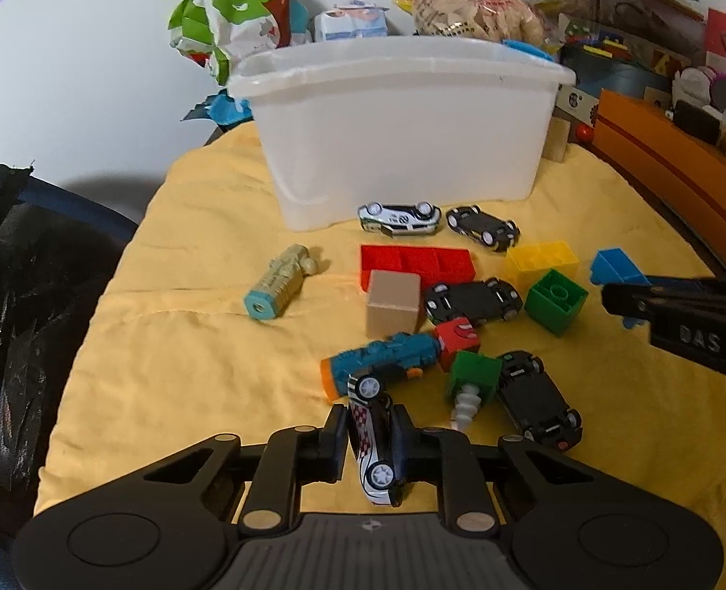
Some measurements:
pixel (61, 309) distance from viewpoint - 46.1 cm
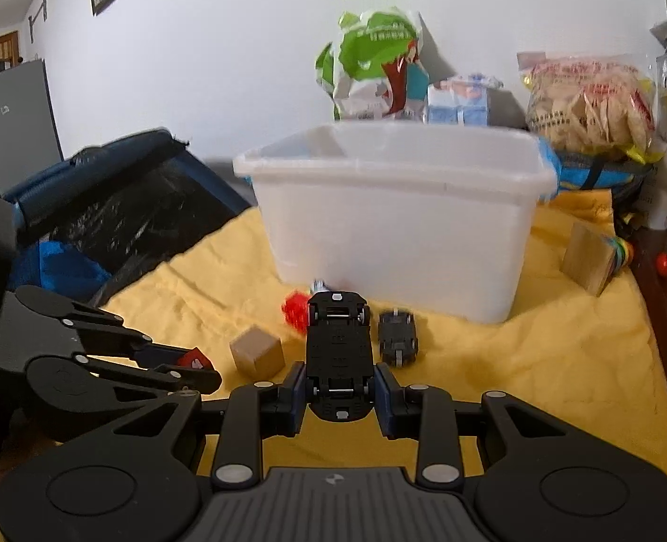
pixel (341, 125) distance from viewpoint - 42.0 cm
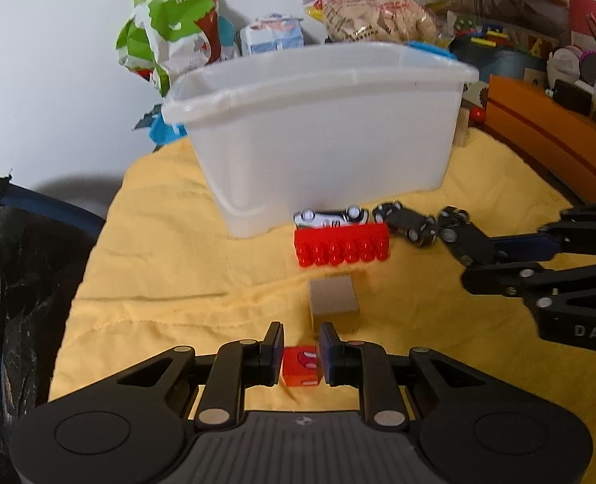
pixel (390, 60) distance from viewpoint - 32.7 cm
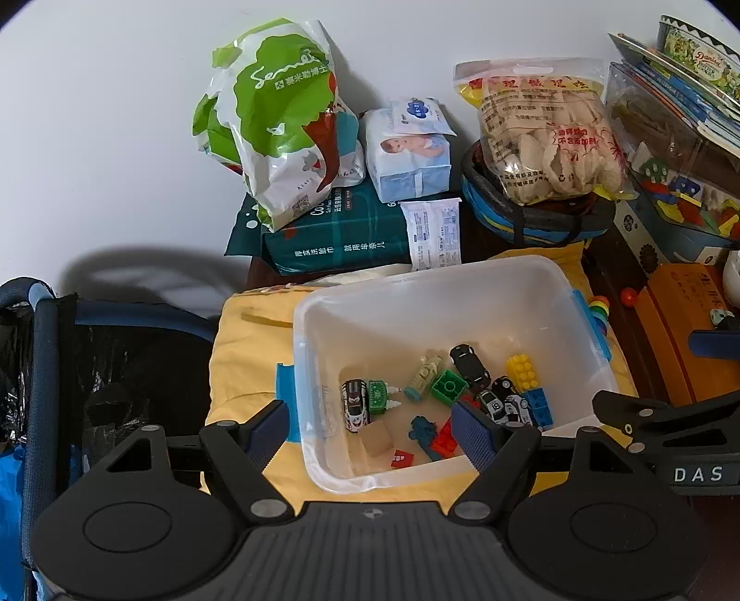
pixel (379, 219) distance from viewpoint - 46.5 cm
